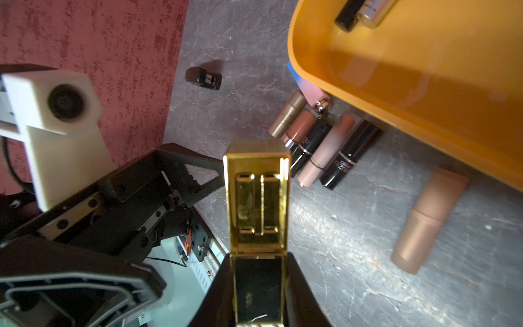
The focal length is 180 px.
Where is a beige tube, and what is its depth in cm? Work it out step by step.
Position in the image: (445, 185)
Edge pixels: (400, 268), (452, 172)
Size in the image = sqrt((452 - 400)**2 + (268 - 172)**2) = 109 px
Actual size ~ 8.4 cm
Distance = focal length * actual size / size in the image = 180 * 8.4 / 109 = 13.9 cm
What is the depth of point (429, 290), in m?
0.157
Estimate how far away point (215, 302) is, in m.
0.065
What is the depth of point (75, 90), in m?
0.116
